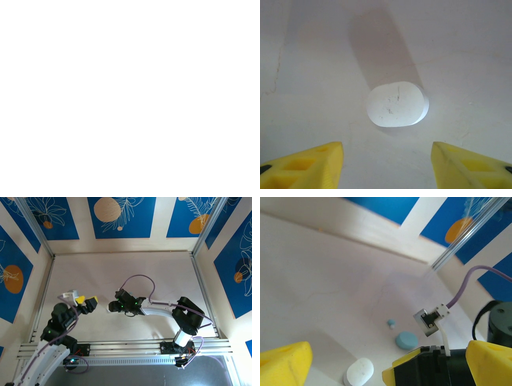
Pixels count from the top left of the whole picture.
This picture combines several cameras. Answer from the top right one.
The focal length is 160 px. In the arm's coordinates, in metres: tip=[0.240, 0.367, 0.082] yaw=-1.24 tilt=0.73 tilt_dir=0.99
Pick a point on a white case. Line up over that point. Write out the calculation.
White case: at (397, 104)
Where the gripper would land: (419, 134)
Error right in the picture ≈ -0.014 m
Error up in the picture ≈ 0.029 m
Picture right, in the arm's axes = (cos(yaw), sin(yaw)) = (cos(-1.24), sin(-1.24)) = (0.325, -0.946)
Picture up, in the arm's axes = (-sin(yaw), cos(yaw)) = (0.946, 0.325)
Move = error right · picture right + error up · picture up = -0.014 · (0.325, -0.946) + 0.029 · (0.946, 0.325) = (0.023, 0.023) m
Goal = tip + move = (0.240, 0.367) + (0.023, 0.023) = (0.263, 0.390) m
Distance to move = √(0.023² + 0.023²) = 0.033 m
Lined up to begin with (within 0.02 m)? 0.033 ≥ 0.02, so no
